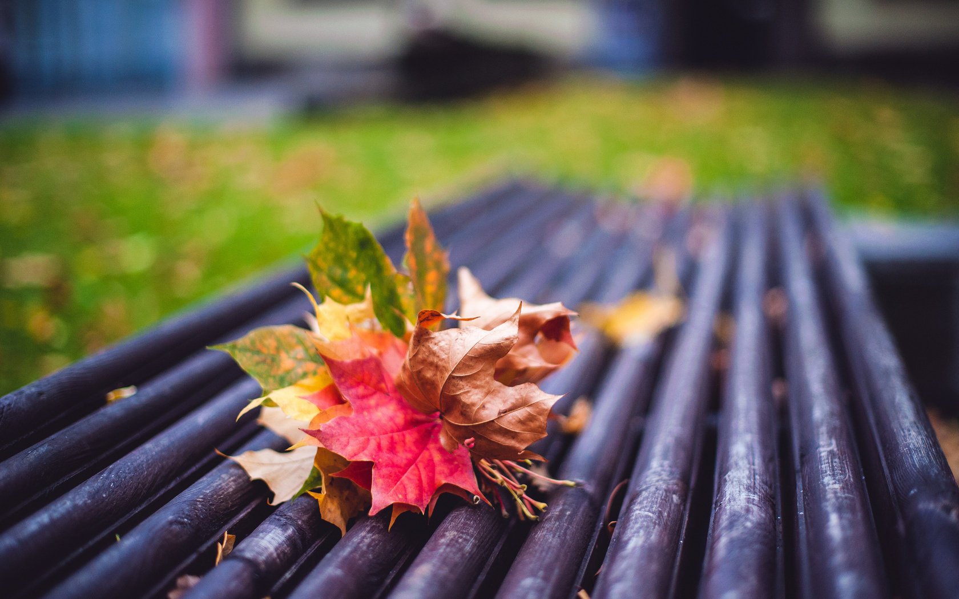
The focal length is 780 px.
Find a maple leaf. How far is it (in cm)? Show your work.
Location: (392, 438)
Edge pixels: (325, 356), (471, 496)
Size in pixels = sqrt((471 - 325)^2 + (496 - 356)^2) = 202 px
True size: about 11.7 cm
Distance = focal length * true size / size in pixels = 780 * 11.7 / 202 = 45.2 cm
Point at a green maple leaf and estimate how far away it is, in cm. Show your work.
Location: (359, 271)
Edge pixels: (320, 214), (410, 320)
Size in pixels = sqrt((410 - 320)^2 + (320 - 214)^2) = 139 px
True size: about 8.9 cm
Distance = focal length * true size / size in pixels = 780 * 8.9 / 139 = 49.9 cm
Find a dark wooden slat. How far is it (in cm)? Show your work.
Location: (823, 442)
Edge pixels: (785, 203), (846, 594)
Size in pixels = sqrt((846 - 785)^2 + (594 - 203)^2) = 396 px
True size: about 23.8 cm
Distance = focal length * true size / size in pixels = 780 * 23.8 / 396 = 46.9 cm
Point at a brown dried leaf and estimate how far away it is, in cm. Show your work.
Location: (474, 389)
Edge pixels: (414, 332), (537, 456)
Size in pixels = sqrt((537 - 414)^2 + (456 - 332)^2) = 175 px
True size: about 10.0 cm
Distance = focal length * true size / size in pixels = 780 * 10.0 / 175 = 44.6 cm
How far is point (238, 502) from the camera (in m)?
0.472
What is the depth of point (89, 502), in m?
0.443
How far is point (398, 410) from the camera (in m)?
0.462
